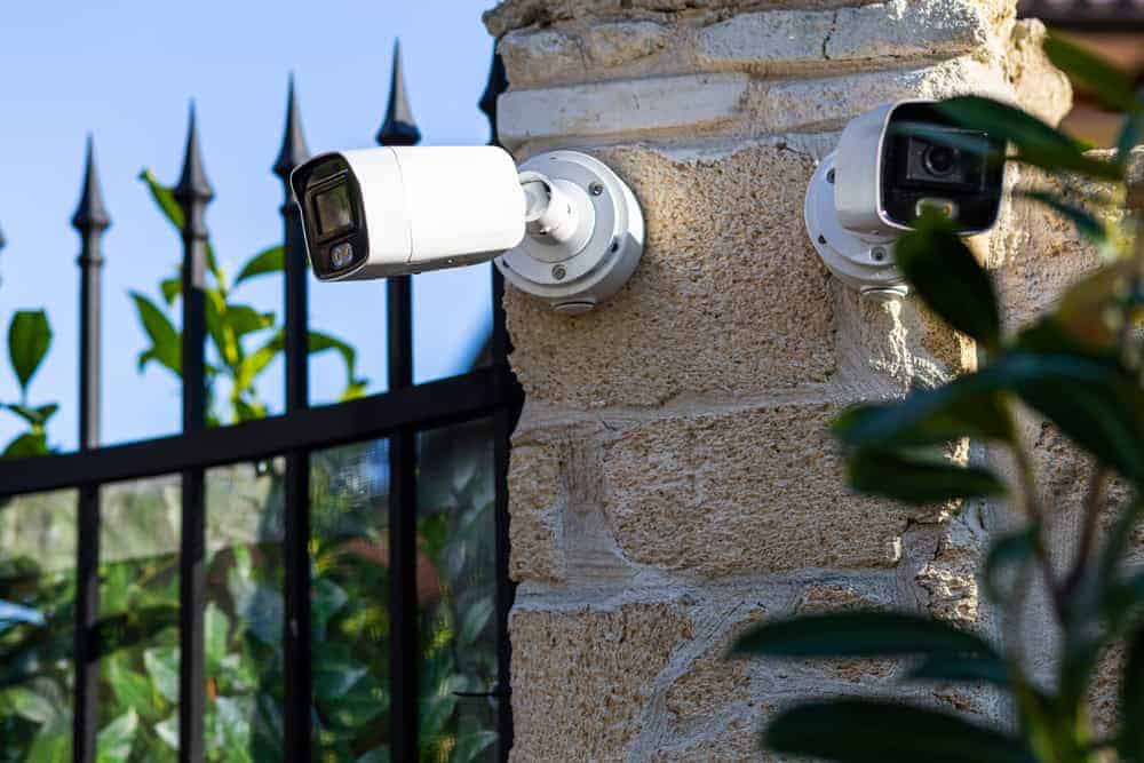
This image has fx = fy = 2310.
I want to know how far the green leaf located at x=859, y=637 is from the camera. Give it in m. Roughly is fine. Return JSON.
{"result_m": 1.0}
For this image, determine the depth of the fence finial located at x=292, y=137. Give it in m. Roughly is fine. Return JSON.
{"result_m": 2.2}
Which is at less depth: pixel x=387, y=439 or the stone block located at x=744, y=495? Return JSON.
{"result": "stone block located at x=744, y=495"}
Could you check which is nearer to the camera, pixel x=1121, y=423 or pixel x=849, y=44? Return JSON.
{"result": "pixel x=1121, y=423"}
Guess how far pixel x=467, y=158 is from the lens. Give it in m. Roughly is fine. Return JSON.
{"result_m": 1.5}
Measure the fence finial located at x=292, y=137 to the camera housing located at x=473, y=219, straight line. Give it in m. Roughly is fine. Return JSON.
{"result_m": 0.7}
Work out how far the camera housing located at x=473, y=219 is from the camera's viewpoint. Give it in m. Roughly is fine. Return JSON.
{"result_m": 1.5}
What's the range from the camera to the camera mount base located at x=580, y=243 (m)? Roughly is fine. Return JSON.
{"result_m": 1.6}
